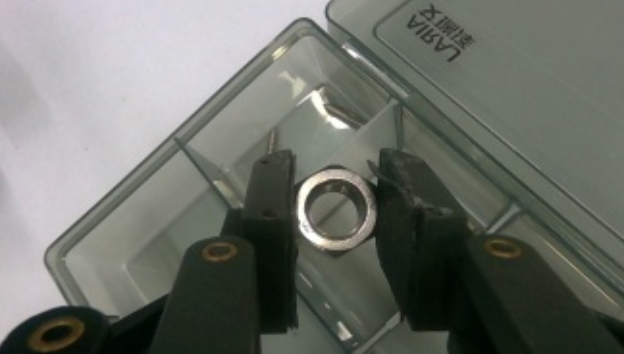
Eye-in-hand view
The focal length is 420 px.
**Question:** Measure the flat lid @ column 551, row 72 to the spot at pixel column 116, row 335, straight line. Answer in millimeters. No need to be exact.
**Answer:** 173mm

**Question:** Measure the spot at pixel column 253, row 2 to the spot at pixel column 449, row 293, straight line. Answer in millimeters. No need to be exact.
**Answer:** 181mm

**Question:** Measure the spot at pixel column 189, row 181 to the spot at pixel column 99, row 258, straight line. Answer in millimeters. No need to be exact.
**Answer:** 48mm

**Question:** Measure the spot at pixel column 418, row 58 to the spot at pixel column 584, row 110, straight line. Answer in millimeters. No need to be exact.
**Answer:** 66mm

